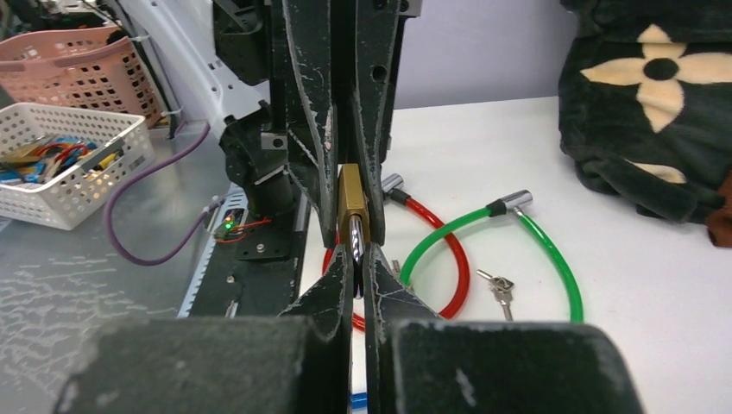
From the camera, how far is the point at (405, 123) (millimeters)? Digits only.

697

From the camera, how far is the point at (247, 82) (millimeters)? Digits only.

322

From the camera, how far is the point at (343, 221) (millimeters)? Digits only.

156

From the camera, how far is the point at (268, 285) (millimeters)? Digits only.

434

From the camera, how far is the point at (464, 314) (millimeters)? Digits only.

385

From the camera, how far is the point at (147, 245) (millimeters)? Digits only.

506

